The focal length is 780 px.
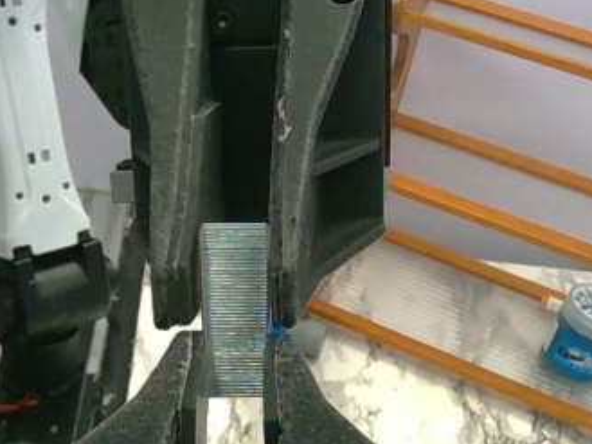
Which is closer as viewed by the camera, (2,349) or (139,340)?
(2,349)

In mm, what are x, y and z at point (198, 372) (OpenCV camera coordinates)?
(-15, 24, 121)

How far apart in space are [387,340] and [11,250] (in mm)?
358

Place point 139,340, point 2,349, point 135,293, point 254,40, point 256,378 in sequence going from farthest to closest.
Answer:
point 135,293, point 139,340, point 2,349, point 254,40, point 256,378

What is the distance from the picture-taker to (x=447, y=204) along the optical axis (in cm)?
68.7

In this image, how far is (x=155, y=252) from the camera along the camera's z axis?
0.147 meters

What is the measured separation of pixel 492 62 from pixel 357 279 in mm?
266

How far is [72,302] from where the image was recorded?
0.557 m

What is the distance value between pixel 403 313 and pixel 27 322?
1.294ft

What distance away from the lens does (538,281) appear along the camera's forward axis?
884 mm

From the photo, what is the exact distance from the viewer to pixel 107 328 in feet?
2.306

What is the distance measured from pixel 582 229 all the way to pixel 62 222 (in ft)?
1.701

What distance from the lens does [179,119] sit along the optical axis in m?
0.160

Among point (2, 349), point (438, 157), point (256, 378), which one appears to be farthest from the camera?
point (438, 157)

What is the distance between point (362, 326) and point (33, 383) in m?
0.303

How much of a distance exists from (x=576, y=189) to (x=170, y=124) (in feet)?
2.228

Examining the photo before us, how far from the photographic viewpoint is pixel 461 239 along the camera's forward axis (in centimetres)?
91.4

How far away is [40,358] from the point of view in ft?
1.948

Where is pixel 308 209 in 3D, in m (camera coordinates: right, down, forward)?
(0.002, -0.002, 0.152)

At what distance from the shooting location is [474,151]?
2.590ft

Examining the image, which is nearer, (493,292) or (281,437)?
(281,437)

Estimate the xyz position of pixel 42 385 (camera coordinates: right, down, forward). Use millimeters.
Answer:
(-201, 130, 608)

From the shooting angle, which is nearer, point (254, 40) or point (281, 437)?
point (281, 437)
